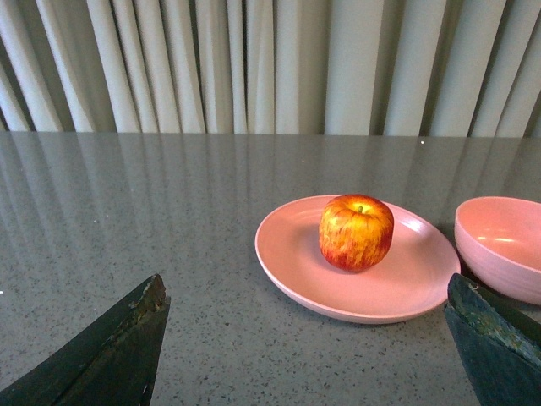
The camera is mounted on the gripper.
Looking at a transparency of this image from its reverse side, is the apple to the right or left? left
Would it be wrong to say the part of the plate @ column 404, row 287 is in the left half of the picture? yes
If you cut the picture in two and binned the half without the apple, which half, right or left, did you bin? left
